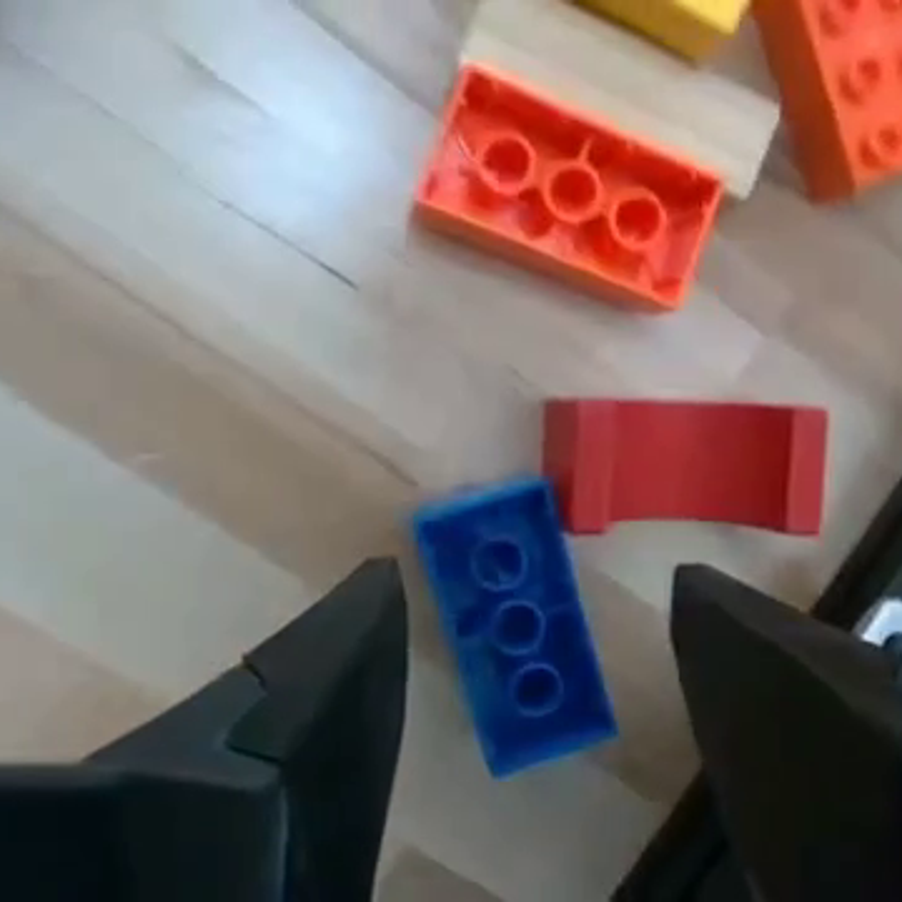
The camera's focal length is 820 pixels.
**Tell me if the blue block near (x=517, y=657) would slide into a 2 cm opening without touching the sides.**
no

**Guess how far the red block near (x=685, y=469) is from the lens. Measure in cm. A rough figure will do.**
19 cm

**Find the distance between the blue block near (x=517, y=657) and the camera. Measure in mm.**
192 mm

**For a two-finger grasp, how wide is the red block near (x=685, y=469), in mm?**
28 mm

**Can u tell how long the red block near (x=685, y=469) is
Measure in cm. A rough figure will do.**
7 cm

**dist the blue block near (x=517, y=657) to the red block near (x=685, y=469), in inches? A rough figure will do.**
2 in

